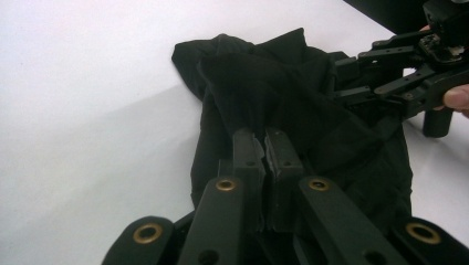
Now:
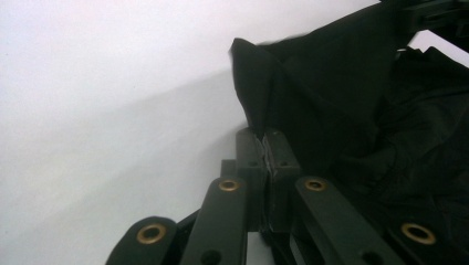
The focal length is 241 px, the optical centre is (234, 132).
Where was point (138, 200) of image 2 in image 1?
[129, 198]
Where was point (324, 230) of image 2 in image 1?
on the gripper
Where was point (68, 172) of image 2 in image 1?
[65, 172]
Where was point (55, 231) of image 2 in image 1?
[53, 224]
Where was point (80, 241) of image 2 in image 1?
[75, 233]
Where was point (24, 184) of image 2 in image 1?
[25, 183]
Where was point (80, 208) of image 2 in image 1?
[76, 204]
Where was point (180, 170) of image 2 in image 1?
[168, 172]
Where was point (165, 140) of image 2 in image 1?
[155, 145]
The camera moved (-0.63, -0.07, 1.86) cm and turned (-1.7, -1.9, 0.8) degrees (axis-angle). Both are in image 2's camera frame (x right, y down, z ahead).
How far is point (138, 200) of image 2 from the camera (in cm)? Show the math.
Match in image 1: (129, 198)
Lens distortion: small
Without the rotation = (129, 198) rotated by (1.7, 1.9, -0.8) degrees = (140, 191)
Parallax in y = 191 - 200 = -9 px, too small to triangulate
Depth by eye ≈ 13.9 cm
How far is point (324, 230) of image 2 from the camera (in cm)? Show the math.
Match in image 1: it moves with the camera, so can't triangulate
Depth by eye ≈ 5.5 cm
